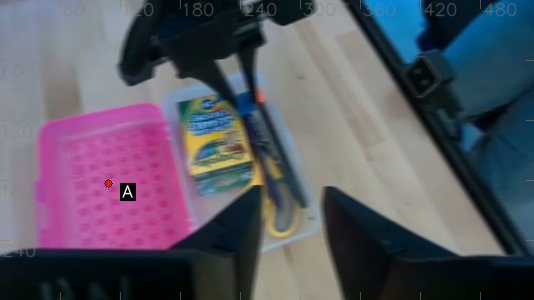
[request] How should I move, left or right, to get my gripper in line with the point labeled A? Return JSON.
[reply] {"result": "left"}
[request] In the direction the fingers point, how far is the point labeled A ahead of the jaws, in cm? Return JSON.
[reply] {"result_cm": 19.1}
